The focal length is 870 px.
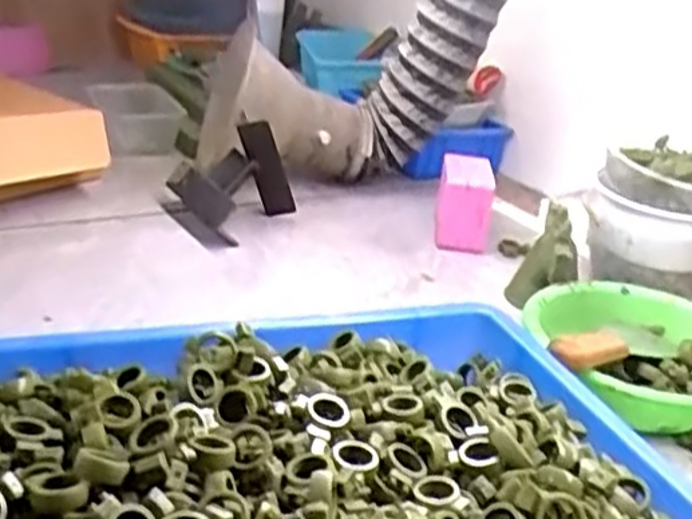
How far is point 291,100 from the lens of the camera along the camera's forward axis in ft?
3.543

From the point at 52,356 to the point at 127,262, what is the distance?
330mm

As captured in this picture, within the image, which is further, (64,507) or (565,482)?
(565,482)

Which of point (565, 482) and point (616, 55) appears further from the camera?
point (616, 55)

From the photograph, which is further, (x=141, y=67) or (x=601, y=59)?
(x=141, y=67)

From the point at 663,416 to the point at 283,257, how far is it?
45.0 centimetres

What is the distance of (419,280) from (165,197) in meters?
0.346

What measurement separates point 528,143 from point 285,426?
0.870 m

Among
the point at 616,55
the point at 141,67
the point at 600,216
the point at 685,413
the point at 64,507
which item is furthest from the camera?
the point at 141,67

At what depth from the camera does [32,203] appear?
1.014m

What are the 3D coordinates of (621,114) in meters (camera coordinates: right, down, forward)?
(0.393, -0.207, 1.247)

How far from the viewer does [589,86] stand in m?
1.249

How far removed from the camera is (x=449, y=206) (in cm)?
101.5

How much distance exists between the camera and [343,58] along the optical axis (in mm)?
1322

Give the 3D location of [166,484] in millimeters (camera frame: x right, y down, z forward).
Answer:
(-90, 113, 436)

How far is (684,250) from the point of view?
920 mm

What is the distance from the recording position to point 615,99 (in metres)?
1.245

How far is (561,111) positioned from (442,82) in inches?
10.81

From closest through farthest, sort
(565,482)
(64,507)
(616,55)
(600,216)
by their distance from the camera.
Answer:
(64,507), (565,482), (600,216), (616,55)

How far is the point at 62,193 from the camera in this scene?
3.467ft

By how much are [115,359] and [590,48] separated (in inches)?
35.03

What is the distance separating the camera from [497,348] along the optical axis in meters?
0.738

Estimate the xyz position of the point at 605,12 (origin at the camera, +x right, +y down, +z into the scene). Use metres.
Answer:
(0.361, -0.344, 1.216)
